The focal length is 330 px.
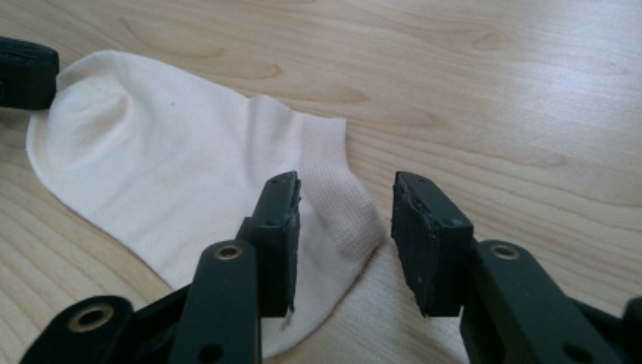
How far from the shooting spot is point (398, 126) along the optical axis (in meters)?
0.142

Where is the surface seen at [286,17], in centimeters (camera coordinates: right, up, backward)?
(-2.0, 9.9, -19.8)

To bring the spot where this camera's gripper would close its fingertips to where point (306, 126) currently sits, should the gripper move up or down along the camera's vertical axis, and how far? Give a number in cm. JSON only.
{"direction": "up", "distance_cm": 2.9}

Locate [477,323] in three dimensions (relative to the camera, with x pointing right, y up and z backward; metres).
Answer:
(0.032, -0.029, -0.066)

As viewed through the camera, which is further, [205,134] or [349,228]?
[205,134]

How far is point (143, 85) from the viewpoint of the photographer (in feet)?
0.550

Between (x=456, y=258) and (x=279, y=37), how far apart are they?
16.3 cm

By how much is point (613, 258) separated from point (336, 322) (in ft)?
0.294

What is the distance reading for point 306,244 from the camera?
107 millimetres

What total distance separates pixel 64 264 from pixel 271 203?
0.108 metres

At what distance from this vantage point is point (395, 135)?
140mm

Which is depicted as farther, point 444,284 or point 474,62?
point 474,62

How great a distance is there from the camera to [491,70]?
5.99 inches

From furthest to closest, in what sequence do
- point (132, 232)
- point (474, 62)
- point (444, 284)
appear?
point (474, 62) → point (132, 232) → point (444, 284)

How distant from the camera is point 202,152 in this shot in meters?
0.146

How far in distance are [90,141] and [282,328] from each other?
13.4cm

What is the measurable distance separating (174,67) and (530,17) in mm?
186

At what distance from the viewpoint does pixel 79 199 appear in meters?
0.146

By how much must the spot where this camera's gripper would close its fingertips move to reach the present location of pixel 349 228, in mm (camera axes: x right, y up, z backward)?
(1, -9, -1)

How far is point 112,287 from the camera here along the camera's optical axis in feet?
0.400

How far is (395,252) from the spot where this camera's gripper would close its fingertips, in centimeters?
2.5

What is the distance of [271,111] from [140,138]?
7.0 cm

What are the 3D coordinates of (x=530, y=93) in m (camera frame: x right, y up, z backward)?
(0.091, 0.038, -0.142)

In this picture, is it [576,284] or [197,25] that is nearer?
[576,284]

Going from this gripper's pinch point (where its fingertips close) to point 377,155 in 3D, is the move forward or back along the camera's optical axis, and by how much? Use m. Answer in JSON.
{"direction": "forward", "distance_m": 0.024}

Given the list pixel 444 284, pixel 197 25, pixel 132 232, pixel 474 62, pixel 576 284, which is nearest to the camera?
pixel 444 284

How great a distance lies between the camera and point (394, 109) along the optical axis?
0.485 ft
